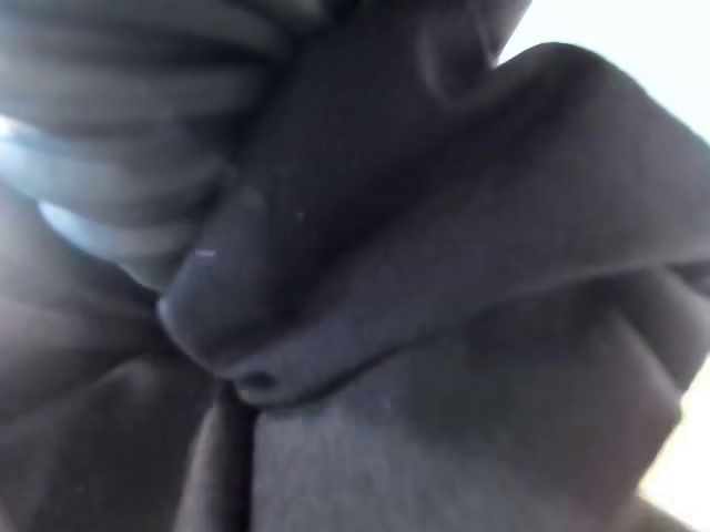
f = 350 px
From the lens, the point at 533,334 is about 0.06 m away.
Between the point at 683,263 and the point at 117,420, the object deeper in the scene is the point at 117,420.
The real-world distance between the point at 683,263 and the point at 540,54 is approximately 0.04 m.
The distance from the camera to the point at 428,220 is 0.06 m.
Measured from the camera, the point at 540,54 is 0.06 m away.
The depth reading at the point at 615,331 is 0.06 m.
